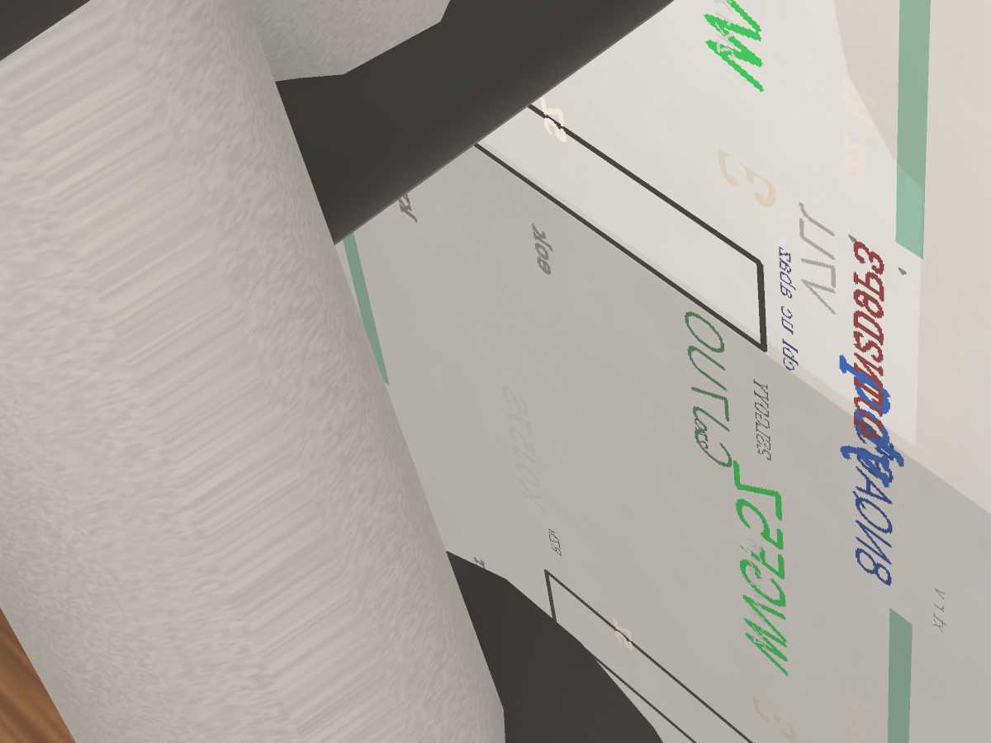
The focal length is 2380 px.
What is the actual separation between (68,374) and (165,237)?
0.022 metres

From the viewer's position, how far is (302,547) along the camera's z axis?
1.091 feet

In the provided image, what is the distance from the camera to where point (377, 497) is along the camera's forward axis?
1.128 feet

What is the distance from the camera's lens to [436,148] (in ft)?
1.323

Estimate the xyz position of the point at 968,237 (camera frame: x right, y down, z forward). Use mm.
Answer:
(143, -40, 718)

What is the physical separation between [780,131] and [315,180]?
0.404 m

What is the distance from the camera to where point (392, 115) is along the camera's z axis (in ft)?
1.269

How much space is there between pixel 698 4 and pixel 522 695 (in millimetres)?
399

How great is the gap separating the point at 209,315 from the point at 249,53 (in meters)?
0.034

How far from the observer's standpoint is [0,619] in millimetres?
720

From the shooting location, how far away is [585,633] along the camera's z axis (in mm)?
1182

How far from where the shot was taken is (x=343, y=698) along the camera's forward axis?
0.351 m

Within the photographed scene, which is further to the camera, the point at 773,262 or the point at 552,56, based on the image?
the point at 773,262

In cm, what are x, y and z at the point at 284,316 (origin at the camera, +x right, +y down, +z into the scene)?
(-2.8, -0.7, 31.6)

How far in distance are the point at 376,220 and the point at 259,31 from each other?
733 mm

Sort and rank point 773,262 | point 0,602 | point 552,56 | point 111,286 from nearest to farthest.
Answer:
point 111,286
point 0,602
point 552,56
point 773,262

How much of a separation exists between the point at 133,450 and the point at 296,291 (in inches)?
1.19

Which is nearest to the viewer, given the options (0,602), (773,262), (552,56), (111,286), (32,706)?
(111,286)

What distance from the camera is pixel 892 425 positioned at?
82.1cm

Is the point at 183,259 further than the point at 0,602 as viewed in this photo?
No

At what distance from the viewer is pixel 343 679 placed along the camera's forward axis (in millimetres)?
350

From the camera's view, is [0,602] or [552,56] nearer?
[0,602]

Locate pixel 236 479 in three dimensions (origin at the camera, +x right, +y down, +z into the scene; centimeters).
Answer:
(-3.5, 1.4, 32.0)
